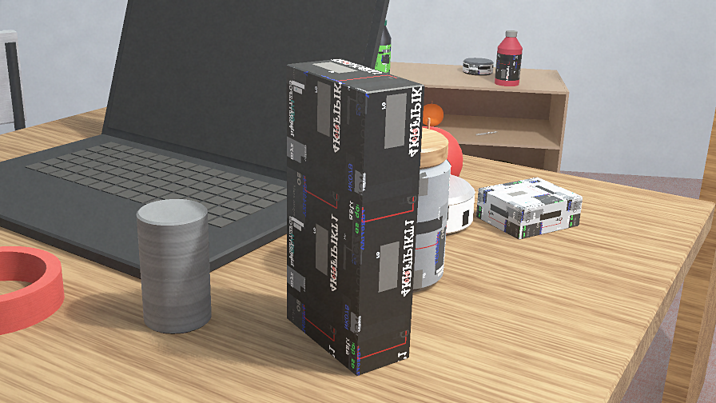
camera range to the laptop at [188, 126]: 35 in.
depth reading for pixel [113, 154]: 35 in.
pixel [702, 207] camera range: 32 in.
the cylinder at [174, 265] camera range: 21 in.
the box at [352, 209] distance to camera: 19 in.
pixel [346, 114] vs pixel [631, 343] farther: Pixel [631, 343].
